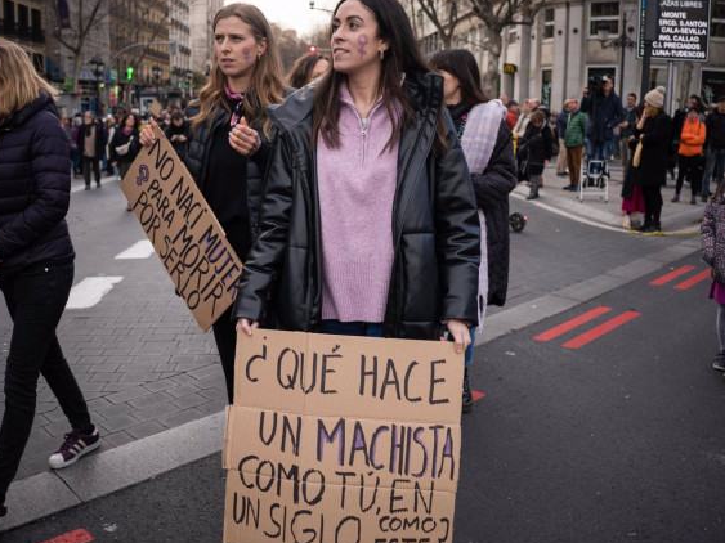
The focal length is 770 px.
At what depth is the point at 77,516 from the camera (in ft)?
11.3

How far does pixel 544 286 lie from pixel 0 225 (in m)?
6.05

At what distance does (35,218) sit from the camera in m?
3.34

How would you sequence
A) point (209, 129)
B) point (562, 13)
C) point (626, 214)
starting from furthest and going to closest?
point (562, 13), point (626, 214), point (209, 129)

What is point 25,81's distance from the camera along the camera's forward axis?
3.38 m

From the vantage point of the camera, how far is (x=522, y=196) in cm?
1723

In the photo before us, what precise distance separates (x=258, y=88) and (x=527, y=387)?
110 inches

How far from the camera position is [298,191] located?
264cm

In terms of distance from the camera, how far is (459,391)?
241 centimetres

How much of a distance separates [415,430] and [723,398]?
3.44m

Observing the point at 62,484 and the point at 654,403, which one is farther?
the point at 654,403

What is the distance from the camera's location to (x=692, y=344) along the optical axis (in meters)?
6.29

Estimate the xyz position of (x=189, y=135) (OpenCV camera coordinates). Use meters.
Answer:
(-0.82, -0.65, 3.67)

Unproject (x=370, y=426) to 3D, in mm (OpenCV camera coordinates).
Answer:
(24, 487, 2419)

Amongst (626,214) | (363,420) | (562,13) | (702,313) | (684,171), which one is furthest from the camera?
(562,13)

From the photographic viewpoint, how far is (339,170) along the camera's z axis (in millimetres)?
2641

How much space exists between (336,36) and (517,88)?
48962 millimetres

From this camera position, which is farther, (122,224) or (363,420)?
(122,224)

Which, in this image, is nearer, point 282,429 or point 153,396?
point 282,429

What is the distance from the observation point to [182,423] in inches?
175

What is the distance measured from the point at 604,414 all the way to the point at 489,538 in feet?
5.65

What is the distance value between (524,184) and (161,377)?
1604 cm

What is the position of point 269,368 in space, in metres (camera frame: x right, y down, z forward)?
(-0.30, 0.31, 2.46)
